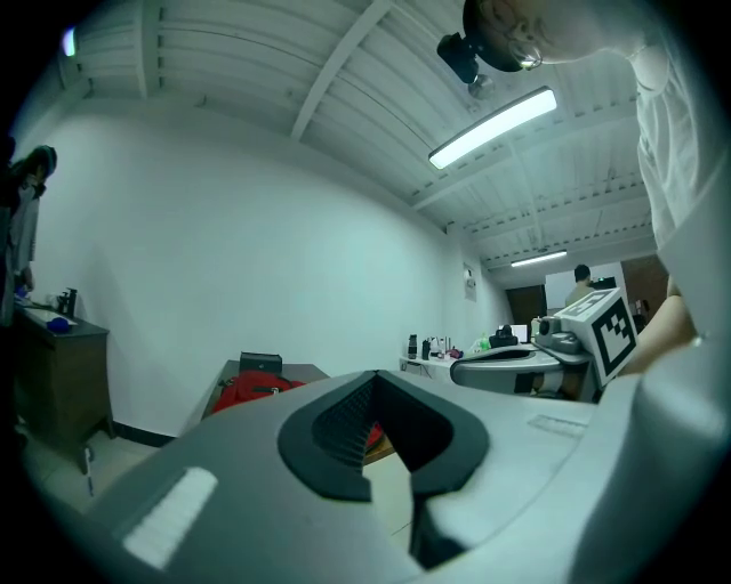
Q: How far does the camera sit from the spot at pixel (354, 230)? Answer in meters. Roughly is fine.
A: about 1.61 m
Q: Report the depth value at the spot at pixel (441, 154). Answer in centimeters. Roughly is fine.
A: about 119 cm
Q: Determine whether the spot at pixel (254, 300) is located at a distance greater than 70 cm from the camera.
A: yes
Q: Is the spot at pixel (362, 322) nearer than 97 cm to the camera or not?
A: no
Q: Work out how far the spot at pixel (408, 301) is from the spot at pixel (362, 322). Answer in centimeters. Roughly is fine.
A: about 68 cm
